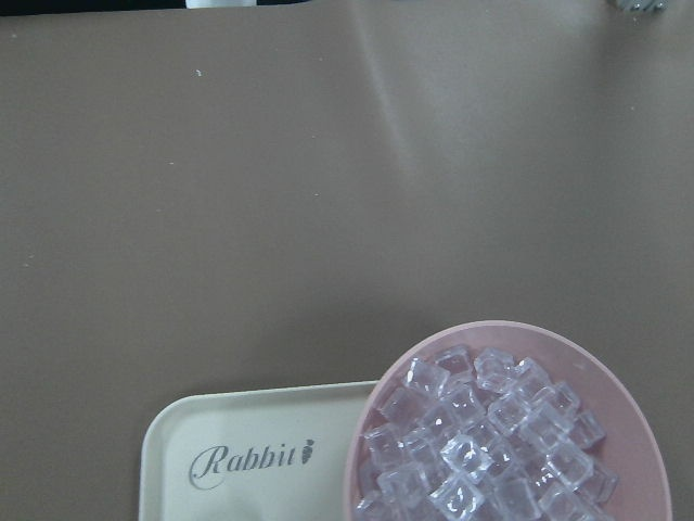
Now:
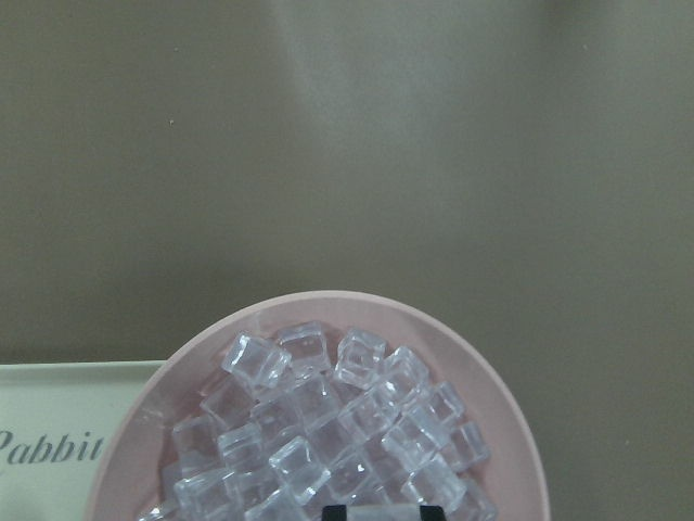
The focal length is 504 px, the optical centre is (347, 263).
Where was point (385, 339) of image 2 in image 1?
[512, 352]
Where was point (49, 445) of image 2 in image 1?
[256, 455]
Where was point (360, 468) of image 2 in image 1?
[505, 456]
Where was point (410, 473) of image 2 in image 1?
[546, 455]
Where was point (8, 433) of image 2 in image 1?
[224, 447]
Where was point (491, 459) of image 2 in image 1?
[606, 439]
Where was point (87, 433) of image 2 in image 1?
[282, 444]
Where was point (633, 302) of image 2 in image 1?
[691, 306]
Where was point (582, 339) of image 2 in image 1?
[653, 340]
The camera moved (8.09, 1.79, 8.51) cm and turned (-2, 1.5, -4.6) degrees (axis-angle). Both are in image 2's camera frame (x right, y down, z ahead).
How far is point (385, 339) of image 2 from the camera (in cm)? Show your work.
Match in image 1: (512, 352)
Lens distortion: small
With the camera's turn undone = (512, 352) rotated by (2, -1.5, 4.6) degrees = (490, 346)
Parallax in x = 490 - 385 = 105 px
Pixels from centre = 490 - 347 = 143 px
Depth = (focal length * move right - pixels from centre * move ahead) / parallax = (504 * 8.09 - 143 * 8.51) / 105 = (4077.36 - 1216.93) / 105 = 2860.43 / 105 = 27.2 cm
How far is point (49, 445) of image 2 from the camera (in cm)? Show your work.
Match in image 1: (256, 455)
Lens distortion: small
With the camera's turn undone = (256, 455) rotated by (2, -1.5, 4.6) degrees = (229, 428)
Parallax in x = 229 - 49 = 180 px
Pixels from centre = 229 - 347 = -118 px
Depth = (focal length * move right - pixels from centre * move ahead) / parallax = (504 * 8.09 - (-118) * 8.51) / 180 = (4077.36 - (-1004.18)) / 180 = 5081.54 / 180 = 28.2 cm
